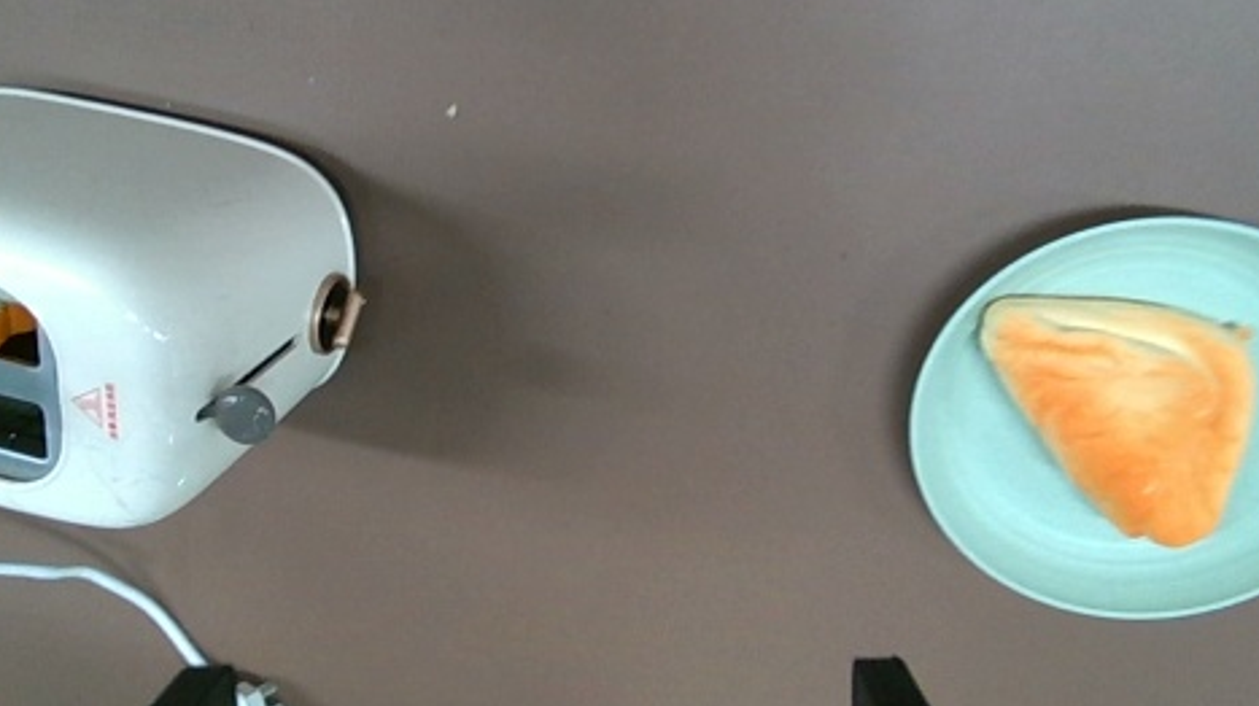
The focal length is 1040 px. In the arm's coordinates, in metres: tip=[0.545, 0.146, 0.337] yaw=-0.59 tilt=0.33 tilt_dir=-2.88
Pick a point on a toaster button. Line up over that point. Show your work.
Toaster button: pixel (246, 419)
Spot straight below the gripper: (767, 140)
Gap right in the image ≈ -0.183 m
Gap up in the image ≈ -0.078 m
Image right, in the arm's axes = (cos(yaw), sin(yaw)) = (cos(-0.59), sin(-0.59)) = (0.831, -0.556)
Image up, in the arm's axes = (-sin(yaw), cos(yaw)) = (0.556, 0.831)
Move = gap right × image right + gap up × image up = -0.183 × (0.831, -0.556) + (-0.078) × (0.556, 0.831) = (-0.195, 0.037) m
Target = tip + move = (0.545, 0.146) + (-0.195, 0.037) = (0.350, 0.183) m
Length of the move = √((-0.195)² + 0.037²) = 0.198 m
Lined up before the move (within 0.02 m)? 0.198 ≥ 0.02, so no
